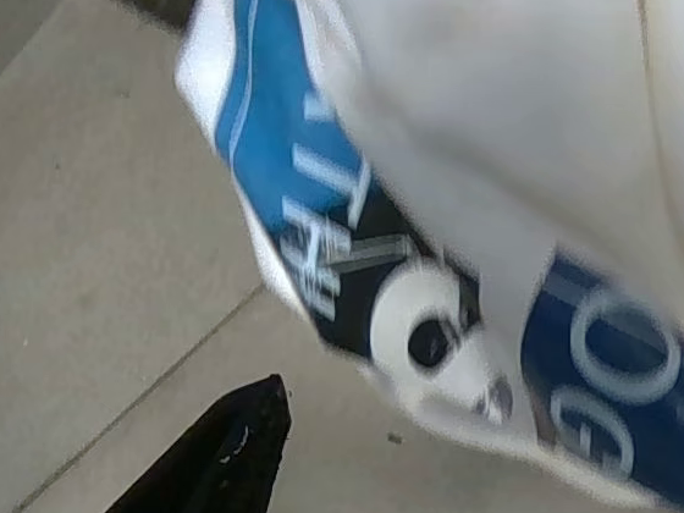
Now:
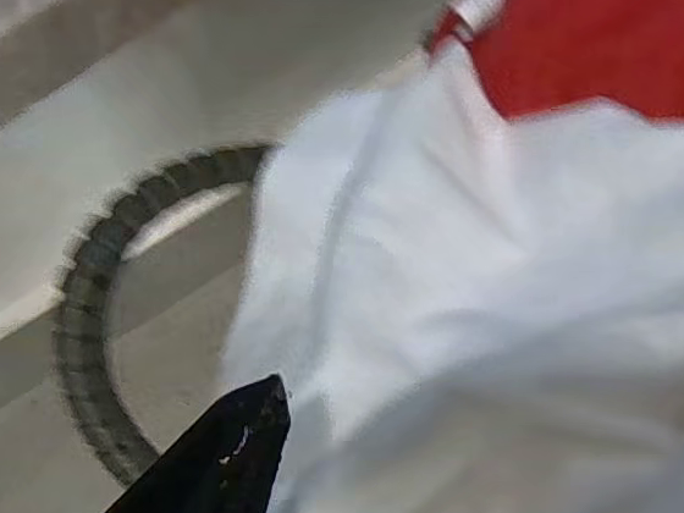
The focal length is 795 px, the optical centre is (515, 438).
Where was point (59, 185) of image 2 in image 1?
out of view
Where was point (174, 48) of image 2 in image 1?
out of view
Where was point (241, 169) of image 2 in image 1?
out of view
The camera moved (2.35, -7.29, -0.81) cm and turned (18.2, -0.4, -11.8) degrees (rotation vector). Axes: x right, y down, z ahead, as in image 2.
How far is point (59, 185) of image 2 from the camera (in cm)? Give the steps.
Same point in image 1: out of view, so can't triangulate
Depth by eye ≈ 47.0 cm
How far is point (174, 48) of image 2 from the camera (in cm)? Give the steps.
Same point in image 1: out of view, so can't triangulate
Depth by eye ≈ 40.9 cm
